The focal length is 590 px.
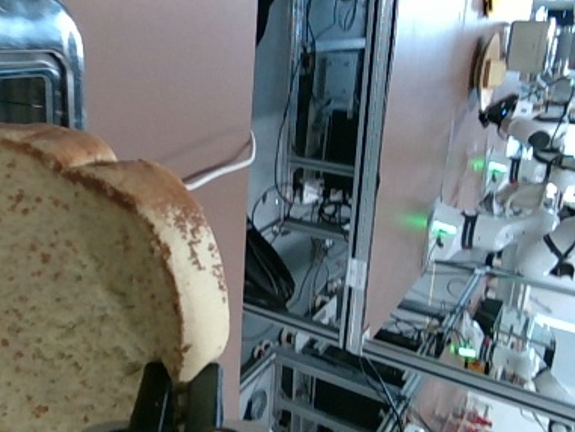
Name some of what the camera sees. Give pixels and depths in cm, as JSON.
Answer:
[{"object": "bread", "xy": [20, 269], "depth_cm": 17.0}]

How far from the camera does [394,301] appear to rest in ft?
6.239

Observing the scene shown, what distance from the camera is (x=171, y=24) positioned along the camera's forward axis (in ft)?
2.215

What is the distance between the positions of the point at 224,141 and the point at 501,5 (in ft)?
6.643

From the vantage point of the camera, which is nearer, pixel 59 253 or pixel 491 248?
pixel 59 253

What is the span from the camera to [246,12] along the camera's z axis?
81.0 cm

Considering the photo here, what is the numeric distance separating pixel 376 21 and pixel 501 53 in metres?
1.513

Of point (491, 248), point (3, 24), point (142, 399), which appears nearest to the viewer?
point (142, 399)

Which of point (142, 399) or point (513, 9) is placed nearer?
point (142, 399)

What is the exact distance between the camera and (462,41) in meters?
2.023

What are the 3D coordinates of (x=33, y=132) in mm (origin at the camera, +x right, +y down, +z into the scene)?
(-76, -25, 167)

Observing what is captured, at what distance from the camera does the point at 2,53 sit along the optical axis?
0.290 meters

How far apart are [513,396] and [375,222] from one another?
1.784 ft

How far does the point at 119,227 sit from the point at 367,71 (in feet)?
4.488

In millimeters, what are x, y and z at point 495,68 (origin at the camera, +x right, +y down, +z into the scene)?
(832, -597, 2422)

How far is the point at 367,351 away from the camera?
169.0 cm

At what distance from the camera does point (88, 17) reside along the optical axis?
563mm

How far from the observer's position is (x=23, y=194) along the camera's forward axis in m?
0.161
